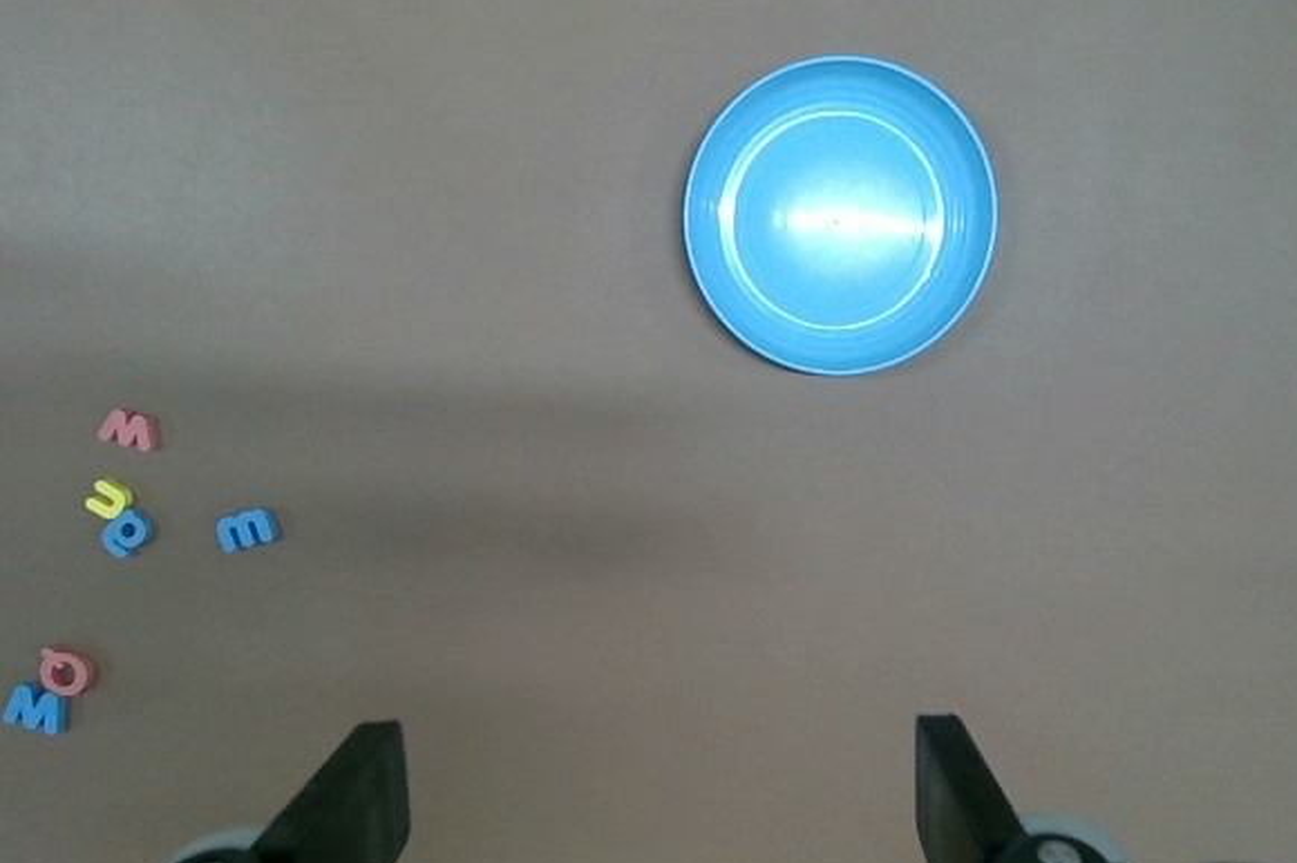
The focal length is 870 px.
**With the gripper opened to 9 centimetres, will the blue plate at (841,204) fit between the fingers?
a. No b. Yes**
a. No

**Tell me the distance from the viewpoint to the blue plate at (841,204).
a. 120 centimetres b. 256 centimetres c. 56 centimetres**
c. 56 centimetres

